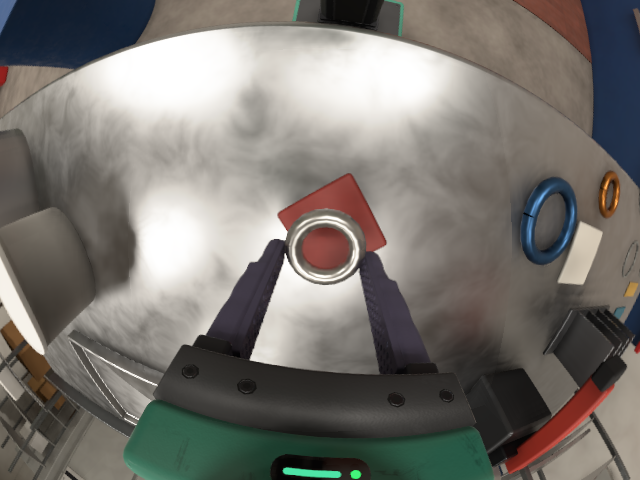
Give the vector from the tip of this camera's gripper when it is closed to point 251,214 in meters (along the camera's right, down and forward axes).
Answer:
(-0.061, -0.033, 0.036)

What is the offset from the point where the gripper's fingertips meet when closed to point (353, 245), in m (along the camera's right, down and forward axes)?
(0.019, -0.008, -0.016)

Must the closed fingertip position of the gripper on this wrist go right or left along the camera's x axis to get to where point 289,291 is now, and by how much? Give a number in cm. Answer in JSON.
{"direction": "left", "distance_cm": 3.2}

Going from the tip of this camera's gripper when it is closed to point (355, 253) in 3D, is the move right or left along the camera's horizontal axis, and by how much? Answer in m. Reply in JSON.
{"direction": "right", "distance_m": 0.020}

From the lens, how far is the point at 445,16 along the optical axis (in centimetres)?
72.6

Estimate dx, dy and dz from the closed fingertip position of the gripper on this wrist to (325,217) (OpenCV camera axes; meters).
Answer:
(0.001, -0.025, -0.022)

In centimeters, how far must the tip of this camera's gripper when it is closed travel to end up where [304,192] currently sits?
5.9

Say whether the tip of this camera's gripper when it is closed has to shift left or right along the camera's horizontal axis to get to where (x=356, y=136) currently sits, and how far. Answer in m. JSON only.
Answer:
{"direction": "right", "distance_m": 0.026}

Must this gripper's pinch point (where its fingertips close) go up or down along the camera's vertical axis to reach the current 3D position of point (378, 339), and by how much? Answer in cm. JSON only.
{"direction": "down", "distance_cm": 3.2}

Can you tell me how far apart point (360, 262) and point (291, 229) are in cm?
4.9

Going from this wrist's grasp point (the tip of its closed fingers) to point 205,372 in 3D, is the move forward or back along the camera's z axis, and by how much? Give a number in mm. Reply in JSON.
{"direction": "back", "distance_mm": 118}

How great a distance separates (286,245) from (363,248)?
0.049 metres

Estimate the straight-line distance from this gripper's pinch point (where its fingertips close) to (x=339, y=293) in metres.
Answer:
0.075

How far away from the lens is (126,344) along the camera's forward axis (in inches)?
11.40

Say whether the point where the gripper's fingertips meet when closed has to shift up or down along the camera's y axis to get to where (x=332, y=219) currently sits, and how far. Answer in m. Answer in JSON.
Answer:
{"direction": "up", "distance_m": 0.024}

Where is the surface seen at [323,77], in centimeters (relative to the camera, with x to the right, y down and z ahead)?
(0.3, -12.6, 16.1)

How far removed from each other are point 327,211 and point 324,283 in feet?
0.161

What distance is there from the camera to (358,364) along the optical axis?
0.267 metres

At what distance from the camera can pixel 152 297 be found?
24.5 cm

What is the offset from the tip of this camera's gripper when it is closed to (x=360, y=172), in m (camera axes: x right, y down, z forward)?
(0.030, -0.065, 0.020)
